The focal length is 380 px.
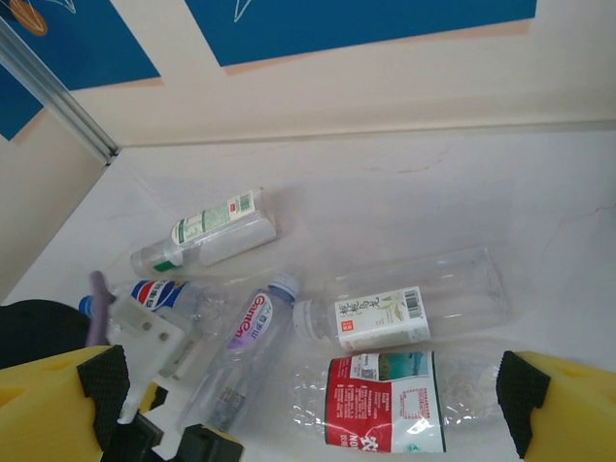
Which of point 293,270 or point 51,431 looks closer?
point 51,431

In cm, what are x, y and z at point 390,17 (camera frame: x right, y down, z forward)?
(9.6, -25.0, 44.4)

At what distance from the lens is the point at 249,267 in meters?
0.491

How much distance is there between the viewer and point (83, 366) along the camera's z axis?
78mm

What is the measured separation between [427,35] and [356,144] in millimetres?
172

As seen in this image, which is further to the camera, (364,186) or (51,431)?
(364,186)

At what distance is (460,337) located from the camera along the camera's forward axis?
14.02 inches

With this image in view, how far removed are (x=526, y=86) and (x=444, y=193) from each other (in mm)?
165

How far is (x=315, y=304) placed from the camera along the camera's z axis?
0.390 m

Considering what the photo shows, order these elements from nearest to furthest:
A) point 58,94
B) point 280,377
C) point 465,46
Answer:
point 280,377, point 465,46, point 58,94

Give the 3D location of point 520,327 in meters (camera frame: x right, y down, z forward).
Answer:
(0.193, 0.088, 0.344)

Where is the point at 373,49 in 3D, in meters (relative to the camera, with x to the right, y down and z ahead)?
(0.083, -0.230, 0.483)

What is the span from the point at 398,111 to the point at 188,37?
32.3 centimetres

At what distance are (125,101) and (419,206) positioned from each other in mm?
578

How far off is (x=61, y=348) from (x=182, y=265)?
0.340m

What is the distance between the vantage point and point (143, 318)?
26.6 cm

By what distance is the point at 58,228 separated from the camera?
2.514ft

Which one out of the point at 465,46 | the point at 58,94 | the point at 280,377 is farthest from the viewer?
the point at 58,94

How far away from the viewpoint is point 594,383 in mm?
73

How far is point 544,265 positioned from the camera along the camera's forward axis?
1.215 feet

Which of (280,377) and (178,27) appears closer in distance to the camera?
(280,377)

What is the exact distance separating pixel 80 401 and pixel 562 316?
380 millimetres

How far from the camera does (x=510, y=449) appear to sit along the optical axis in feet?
0.965
